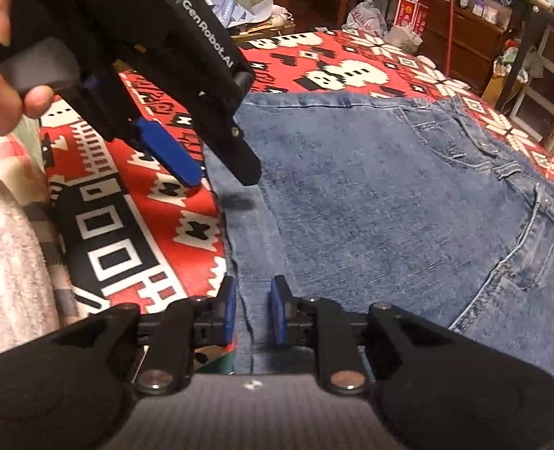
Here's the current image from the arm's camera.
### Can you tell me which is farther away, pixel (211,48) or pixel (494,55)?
pixel (494,55)

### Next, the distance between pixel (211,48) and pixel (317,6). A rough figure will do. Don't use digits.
two thousand five hundred twenty-three millimetres

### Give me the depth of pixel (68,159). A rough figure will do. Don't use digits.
two hundred twenty-five millimetres

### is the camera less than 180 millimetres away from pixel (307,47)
no

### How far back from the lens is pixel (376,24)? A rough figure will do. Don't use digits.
one thousand seven hundred fifty millimetres

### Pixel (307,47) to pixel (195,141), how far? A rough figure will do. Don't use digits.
two hundred sixty-five millimetres

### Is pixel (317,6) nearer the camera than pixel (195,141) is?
no

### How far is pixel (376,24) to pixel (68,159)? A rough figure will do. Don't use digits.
two thousand one hundred twenty-two millimetres

